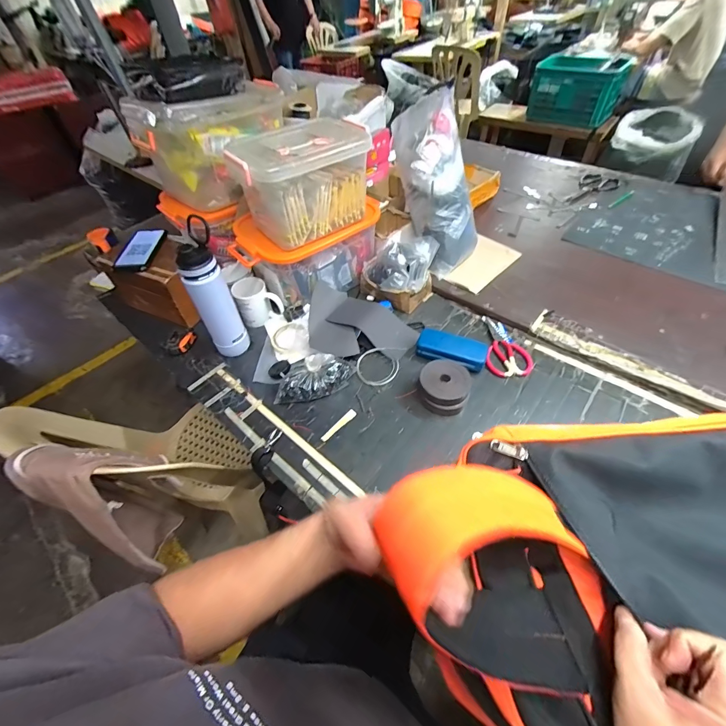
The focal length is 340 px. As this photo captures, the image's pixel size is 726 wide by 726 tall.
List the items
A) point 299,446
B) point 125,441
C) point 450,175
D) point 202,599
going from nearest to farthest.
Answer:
point 202,599 → point 299,446 → point 450,175 → point 125,441

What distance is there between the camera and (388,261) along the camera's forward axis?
32.12 inches

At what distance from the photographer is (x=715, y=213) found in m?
1.030

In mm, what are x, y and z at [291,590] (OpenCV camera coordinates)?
(-75, 235, 352)

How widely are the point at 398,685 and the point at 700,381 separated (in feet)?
2.595

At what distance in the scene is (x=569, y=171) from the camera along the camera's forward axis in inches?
49.36

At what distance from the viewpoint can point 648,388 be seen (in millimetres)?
691

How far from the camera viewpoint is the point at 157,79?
636 millimetres

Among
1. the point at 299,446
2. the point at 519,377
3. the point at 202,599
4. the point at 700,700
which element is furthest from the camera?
the point at 519,377

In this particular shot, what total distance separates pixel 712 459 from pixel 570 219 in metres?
0.933

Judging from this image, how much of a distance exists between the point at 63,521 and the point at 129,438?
3.019 ft

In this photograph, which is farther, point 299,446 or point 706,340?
point 706,340

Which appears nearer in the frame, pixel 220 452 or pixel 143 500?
pixel 143 500

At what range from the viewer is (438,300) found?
91.1 cm

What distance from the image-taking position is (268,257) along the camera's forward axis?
0.762 metres

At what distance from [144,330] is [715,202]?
180.6 centimetres

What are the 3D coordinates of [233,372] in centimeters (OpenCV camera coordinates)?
(-29.8, 2.1, 78.0)

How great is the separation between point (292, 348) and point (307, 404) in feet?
0.465

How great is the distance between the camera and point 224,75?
2.386ft

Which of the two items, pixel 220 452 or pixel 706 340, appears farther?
pixel 220 452

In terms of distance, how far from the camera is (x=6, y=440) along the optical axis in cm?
69.8

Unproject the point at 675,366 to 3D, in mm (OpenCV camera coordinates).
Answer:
(648, 8, 703)

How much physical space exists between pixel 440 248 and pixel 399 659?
2.895 ft
